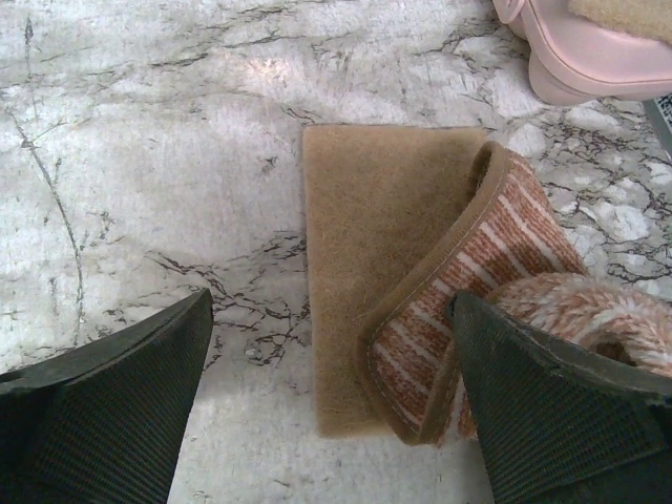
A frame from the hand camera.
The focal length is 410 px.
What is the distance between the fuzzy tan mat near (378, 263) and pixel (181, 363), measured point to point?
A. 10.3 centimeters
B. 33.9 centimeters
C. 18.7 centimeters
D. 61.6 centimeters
A.
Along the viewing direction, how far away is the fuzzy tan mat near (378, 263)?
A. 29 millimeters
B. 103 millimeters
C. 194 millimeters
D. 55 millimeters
C.
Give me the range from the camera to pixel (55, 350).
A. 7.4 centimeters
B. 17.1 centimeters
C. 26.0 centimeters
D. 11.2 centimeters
B.
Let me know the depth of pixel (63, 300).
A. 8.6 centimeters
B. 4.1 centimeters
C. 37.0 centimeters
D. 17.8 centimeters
D.
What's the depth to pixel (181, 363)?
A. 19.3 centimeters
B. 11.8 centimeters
B.
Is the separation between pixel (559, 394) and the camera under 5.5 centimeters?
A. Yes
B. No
B.
